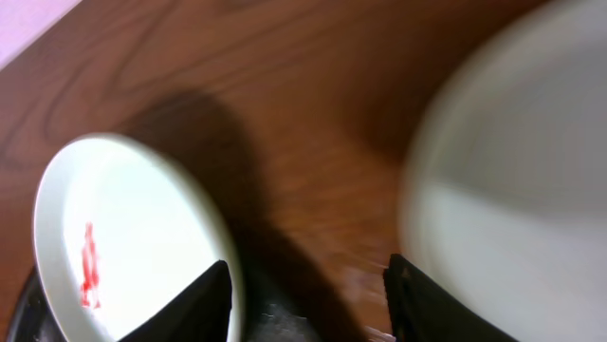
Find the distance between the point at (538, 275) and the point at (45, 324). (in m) 0.380 metres
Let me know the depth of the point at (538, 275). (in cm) 13.6 centimetres
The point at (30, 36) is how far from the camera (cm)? 30.9 centimetres
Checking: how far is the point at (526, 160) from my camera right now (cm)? 13.9 centimetres
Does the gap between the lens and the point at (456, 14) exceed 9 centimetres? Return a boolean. true
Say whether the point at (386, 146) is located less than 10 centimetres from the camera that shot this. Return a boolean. false
